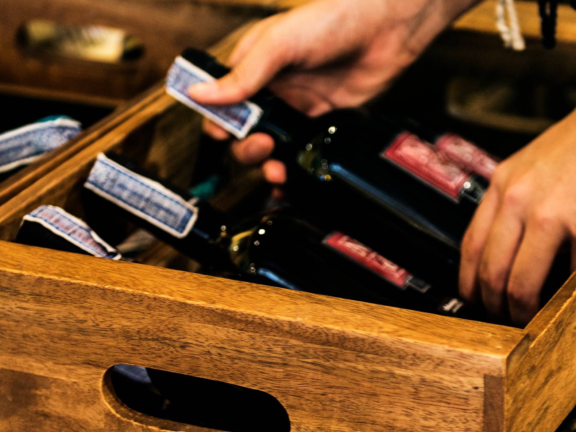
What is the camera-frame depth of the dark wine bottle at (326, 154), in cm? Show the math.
Edges: (173, 67), (463, 231)
True size parallel to the image plane ≈ 26.3 cm
Size in the image = √((463 − 173)² + (231 − 67)²) = 333 px
Focal length ≈ 1420 px
Depth = focal length × true size ÷ size in the image = 1420 × 26.3 ÷ 333 = 112.2 cm
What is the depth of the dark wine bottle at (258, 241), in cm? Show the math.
Edges: (84, 186), (463, 310)
True size parallel to the image plane ≈ 29.0 cm
Size in the image = √((463 − 84)² + (310 − 186)²) = 399 px
Depth = focal length × true size ÷ size in the image = 1420 × 29.0 ÷ 399 = 103.2 cm
